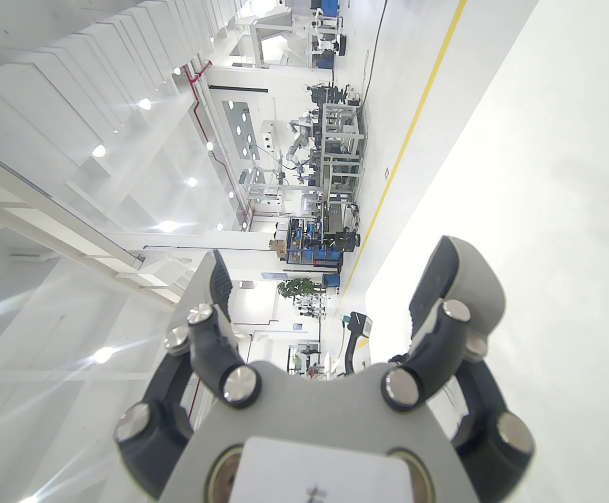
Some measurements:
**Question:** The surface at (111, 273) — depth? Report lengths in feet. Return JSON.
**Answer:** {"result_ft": 14.8}

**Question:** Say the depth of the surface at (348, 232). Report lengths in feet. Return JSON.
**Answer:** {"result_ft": 14.8}

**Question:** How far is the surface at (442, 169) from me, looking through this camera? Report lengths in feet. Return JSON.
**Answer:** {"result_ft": 1.3}

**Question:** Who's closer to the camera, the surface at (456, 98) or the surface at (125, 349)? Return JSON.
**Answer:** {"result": "surface at (456, 98)"}

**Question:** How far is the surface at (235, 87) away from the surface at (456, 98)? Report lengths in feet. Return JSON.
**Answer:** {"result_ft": 23.5}

